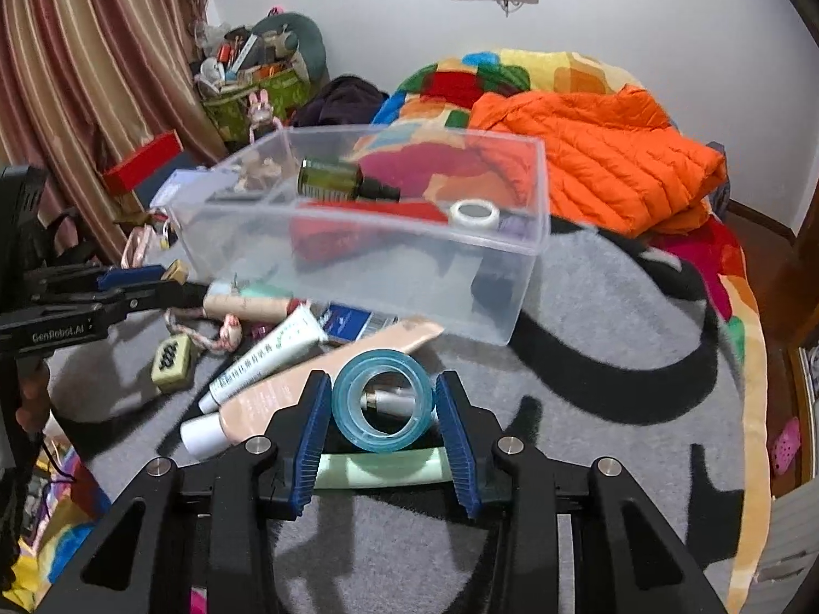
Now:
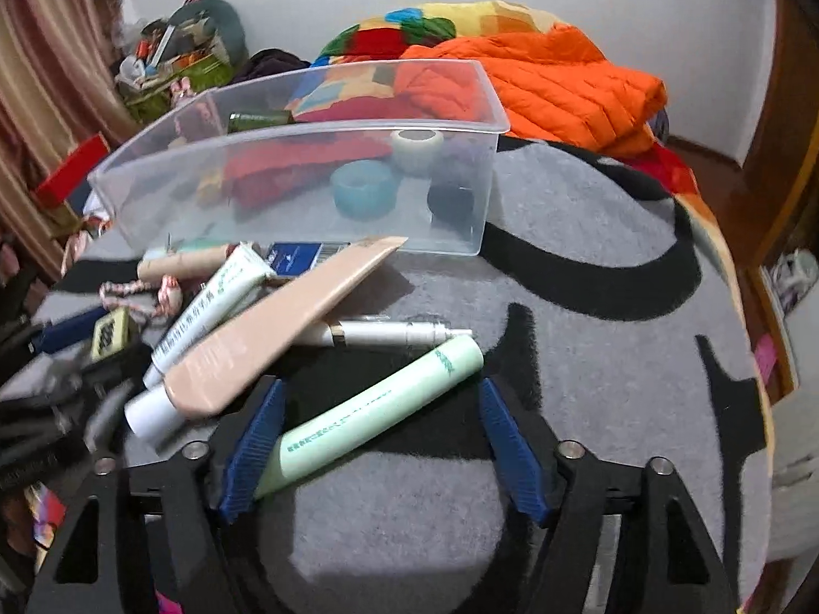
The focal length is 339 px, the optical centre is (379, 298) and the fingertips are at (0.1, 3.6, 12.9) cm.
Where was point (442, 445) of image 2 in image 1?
[437, 508]
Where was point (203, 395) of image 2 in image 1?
[250, 430]
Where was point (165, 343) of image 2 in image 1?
[223, 378]
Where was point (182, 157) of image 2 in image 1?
[254, 211]
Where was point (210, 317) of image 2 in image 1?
[266, 366]
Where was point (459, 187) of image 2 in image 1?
[503, 277]
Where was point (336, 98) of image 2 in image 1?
[407, 140]
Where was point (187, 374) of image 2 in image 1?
[240, 410]
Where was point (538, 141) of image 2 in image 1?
[589, 227]
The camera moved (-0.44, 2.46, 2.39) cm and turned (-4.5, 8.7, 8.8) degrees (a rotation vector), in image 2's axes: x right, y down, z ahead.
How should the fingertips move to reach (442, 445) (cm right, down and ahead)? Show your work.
Match in image 1: (437, 508)
Lens distortion: too large to triangulate
Depth: about 10.9 cm
Right of the camera: about 2.2 cm
Down from the camera: about 5.2 cm
Offset = (right, down, depth) - fingertips = (2.2, 5.2, 10.9) - (0.1, 3.6, 12.9) = (2.1, 1.6, -2.0) cm
Between the fingers? maybe
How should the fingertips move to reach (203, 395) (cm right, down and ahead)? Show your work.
Match in image 1: (250, 430)
Lens distortion: too large to triangulate
Depth: about 11.7 cm
Right of the camera: about -7.0 cm
Down from the camera: about 3.9 cm
Offset = (right, down, depth) - fingertips = (-7.0, 3.9, 11.7) - (0.1, 3.6, 12.9) = (-7.1, 0.3, -1.2) cm
Between the fingers? no
